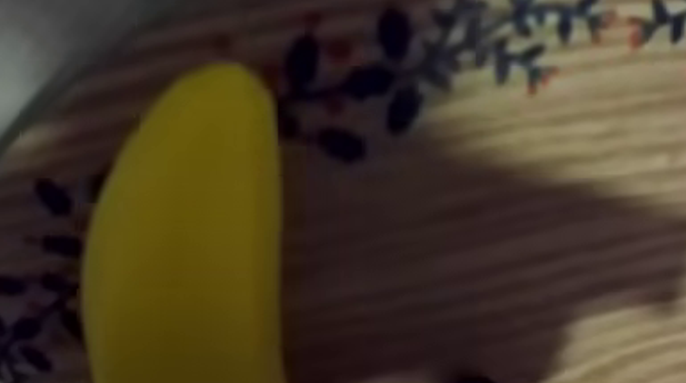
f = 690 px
The estimated depth of the spot at (24, 218) from the camera is 12.3 cm.
The depth of the spot at (72, 27) is 11.7 cm.
From where the picture was taken, the spot at (660, 32) is about 10.6 cm away.
The spot at (20, 207) appears at a camera distance of 12.2 cm.
